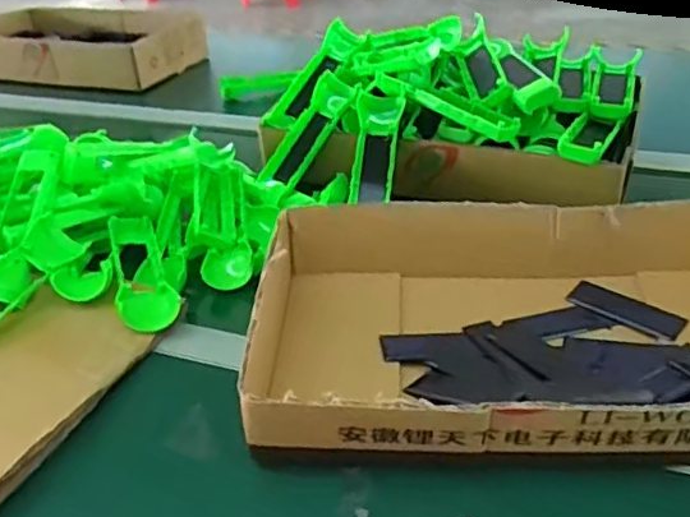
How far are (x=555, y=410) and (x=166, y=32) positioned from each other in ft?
3.344

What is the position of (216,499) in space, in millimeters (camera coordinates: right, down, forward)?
(-88, 165, 489)

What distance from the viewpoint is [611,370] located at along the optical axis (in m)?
0.538

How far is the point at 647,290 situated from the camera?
2.001ft

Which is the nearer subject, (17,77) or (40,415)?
(40,415)

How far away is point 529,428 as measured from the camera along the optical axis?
44.6cm

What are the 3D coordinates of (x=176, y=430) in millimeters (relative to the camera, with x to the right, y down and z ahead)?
(-126, 129, 535)

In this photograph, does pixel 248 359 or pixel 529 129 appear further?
pixel 529 129

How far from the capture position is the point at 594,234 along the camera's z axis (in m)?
0.616

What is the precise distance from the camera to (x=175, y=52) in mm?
1264

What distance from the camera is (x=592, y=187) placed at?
72.2 centimetres

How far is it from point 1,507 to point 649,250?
0.538m

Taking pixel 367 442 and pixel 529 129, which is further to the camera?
pixel 529 129

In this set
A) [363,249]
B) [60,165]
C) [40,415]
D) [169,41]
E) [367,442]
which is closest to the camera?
[367,442]

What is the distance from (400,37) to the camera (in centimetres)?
92.7

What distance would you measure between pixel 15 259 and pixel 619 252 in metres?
0.538

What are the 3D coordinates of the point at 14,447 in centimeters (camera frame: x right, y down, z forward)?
(-23.0, 13.2, 50.0)

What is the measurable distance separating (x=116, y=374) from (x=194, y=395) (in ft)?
0.244

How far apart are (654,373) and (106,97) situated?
1.019 metres

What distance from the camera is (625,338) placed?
1.876ft

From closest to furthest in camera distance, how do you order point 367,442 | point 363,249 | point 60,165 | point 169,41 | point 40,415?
point 367,442, point 40,415, point 363,249, point 60,165, point 169,41

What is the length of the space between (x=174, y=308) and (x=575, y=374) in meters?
0.335

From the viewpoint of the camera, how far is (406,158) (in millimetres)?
779
